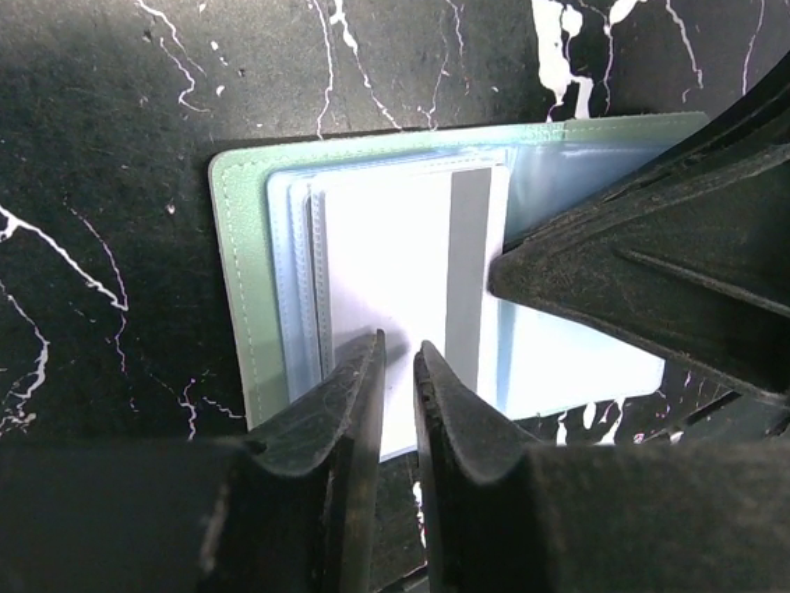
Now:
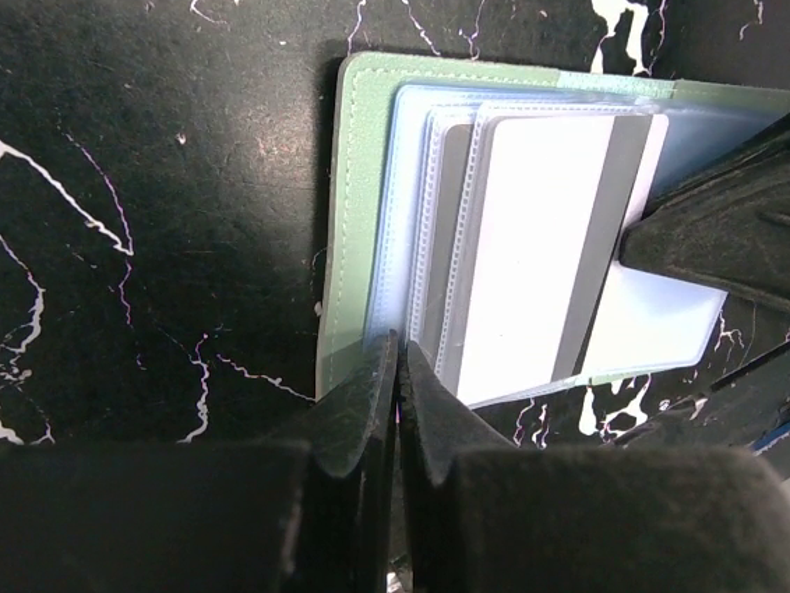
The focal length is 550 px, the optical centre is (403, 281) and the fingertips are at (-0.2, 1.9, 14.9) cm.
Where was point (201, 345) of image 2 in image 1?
[189, 389]
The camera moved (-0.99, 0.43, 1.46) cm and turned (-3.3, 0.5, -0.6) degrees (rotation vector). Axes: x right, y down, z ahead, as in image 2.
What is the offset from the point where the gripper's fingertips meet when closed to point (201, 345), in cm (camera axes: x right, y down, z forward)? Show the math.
Same point in image 1: (189, 389)
Lens distortion: small, but the shift is too small to rely on once the turn is undone
Depth ~ 13.1 cm
Right of the camera = (x - centre x) * depth / focal length = (201 - 403) * 13.1 / 550 = -4.8 cm
Down from the camera = (y - centre y) * depth / focal length = (345 - 281) * 13.1 / 550 = 1.5 cm
Offset = (right, down, depth) - fingertips = (-4.8, 1.5, 13.1) - (-0.2, 1.9, 14.9) = (-4.6, -0.4, -1.8) cm
If I closed now, would that point be between the fingertips? maybe
